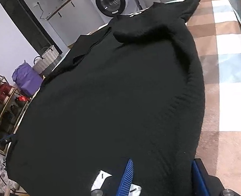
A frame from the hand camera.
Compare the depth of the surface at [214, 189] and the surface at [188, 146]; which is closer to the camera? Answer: That's the surface at [214, 189].
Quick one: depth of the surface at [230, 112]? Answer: Roughly 13.1 cm.
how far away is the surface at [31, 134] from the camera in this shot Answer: About 32.5 cm.
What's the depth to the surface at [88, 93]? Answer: Approximately 28.2 cm.
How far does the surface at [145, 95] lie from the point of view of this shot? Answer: Roughly 20.3 cm from the viewpoint.
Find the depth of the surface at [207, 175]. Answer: The camera is 7.8 cm from the surface at [207, 175].
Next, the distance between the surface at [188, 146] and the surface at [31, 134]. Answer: Roughly 33.7 cm in a straight line.
